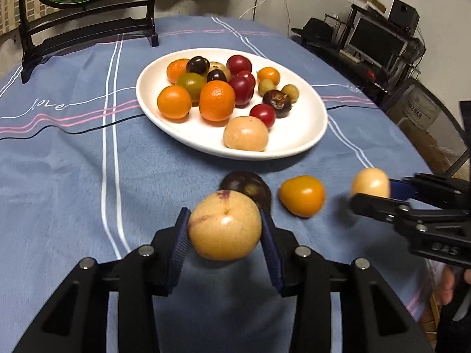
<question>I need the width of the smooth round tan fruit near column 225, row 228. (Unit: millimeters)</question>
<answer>About 39 millimeters</answer>
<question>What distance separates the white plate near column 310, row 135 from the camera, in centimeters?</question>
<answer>About 22.3 centimeters</answer>
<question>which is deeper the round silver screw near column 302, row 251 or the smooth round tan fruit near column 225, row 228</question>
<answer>The smooth round tan fruit</answer>
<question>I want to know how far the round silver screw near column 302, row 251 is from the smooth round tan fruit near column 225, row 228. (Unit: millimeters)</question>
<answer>About 39 millimeters</answer>
